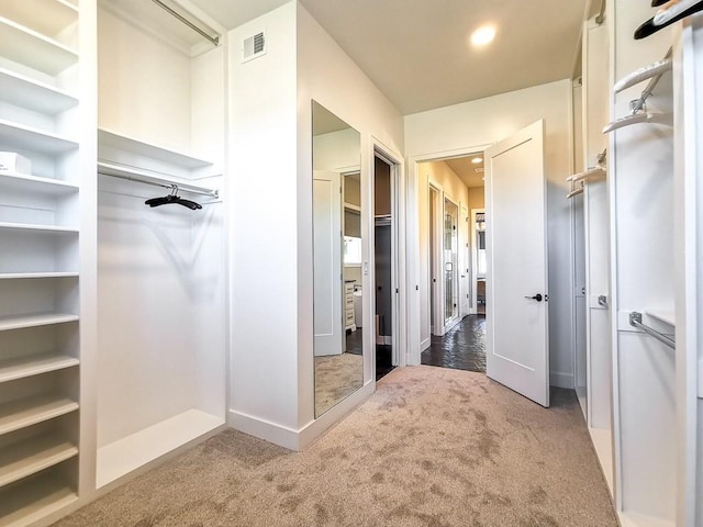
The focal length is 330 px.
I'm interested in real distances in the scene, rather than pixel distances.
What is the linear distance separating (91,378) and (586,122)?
3.41 meters

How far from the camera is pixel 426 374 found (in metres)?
3.46

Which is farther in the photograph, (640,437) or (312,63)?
(312,63)

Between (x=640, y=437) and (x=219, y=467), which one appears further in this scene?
(x=219, y=467)

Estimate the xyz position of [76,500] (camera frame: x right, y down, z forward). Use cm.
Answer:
(-131, 113, 158)

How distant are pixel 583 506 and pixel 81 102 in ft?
10.2

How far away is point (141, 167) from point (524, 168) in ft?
9.82

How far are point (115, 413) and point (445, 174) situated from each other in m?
5.21

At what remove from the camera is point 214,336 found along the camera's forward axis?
2.45 metres

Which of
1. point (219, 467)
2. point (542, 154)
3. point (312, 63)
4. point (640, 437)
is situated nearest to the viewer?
point (640, 437)

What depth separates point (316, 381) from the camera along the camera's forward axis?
2318 mm

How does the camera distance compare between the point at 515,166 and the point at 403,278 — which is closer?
the point at 515,166

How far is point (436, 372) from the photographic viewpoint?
3.52 m

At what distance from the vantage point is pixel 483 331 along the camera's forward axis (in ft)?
18.4

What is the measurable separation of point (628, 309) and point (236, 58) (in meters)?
2.79

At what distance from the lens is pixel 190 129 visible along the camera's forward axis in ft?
8.42

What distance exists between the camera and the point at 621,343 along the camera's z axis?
1.50m

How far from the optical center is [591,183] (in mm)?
2285

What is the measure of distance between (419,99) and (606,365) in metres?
2.86

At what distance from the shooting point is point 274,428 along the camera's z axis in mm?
2174

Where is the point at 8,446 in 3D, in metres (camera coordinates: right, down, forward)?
(-1.71, 0.91, 1.65)

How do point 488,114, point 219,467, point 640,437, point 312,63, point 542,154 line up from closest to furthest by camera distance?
point 640,437 < point 219,467 < point 312,63 < point 542,154 < point 488,114

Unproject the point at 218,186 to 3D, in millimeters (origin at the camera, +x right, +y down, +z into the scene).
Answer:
(-973, -565, 2416)
